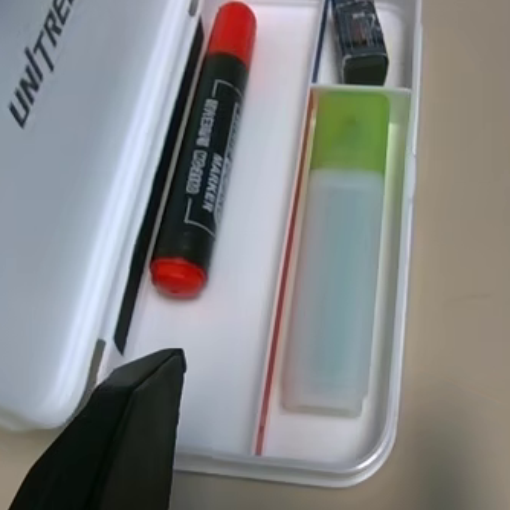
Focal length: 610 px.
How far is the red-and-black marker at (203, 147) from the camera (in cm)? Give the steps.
True span ≈ 1.6 cm
Opposite edges: (182, 143), (231, 154)
Apparent span = √((231 - 182)² + (154 - 143)²) = 50 px
Depth = focal length × true span / apparent span = 610 × 1.6 / 50 = 19.5 cm
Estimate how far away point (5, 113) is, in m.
0.15
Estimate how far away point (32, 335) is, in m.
0.16
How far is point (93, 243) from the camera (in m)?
0.18
